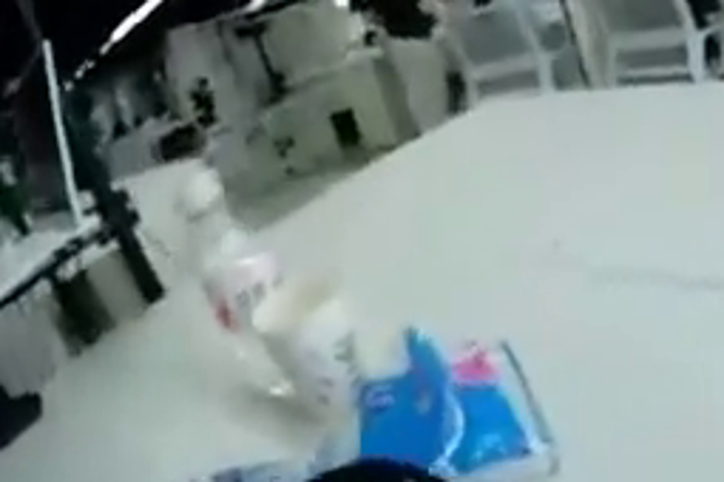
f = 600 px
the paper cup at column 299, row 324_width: 5.6 centimetres
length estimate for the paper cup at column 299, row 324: 9.6 centimetres
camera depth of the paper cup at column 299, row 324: 37.5 centimetres
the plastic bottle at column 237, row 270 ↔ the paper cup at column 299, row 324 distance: 7.7 centimetres
